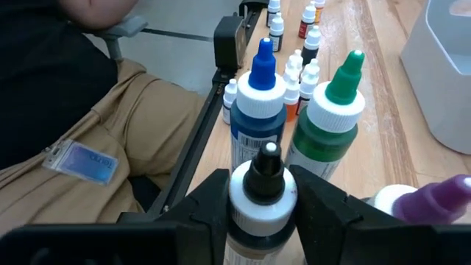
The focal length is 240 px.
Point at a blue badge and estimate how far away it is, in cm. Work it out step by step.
Pixel: (79, 162)
Edges: (76, 176), (85, 146)
Span in the image = sqrt((85 - 76)**2 + (176 - 146)**2) = 31 px
Real span ~ 5.9 cm
Depth = focal length * real span / span in the image = 240 * 5.9 / 31 = 45.7 cm
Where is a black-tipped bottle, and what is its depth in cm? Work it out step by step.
Pixel: (263, 187)
Edges: (231, 202), (294, 204)
Span in the image = sqrt((294 - 231)**2 + (204 - 202)**2) = 63 px
Real span ~ 2.3 cm
Depth = focal length * real span / span in the image = 240 * 2.3 / 63 = 8.8 cm
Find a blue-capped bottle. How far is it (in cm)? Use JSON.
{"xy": [259, 110], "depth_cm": 12.9}
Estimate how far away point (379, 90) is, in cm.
27.6
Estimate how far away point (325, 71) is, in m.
0.300
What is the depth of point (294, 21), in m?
0.384
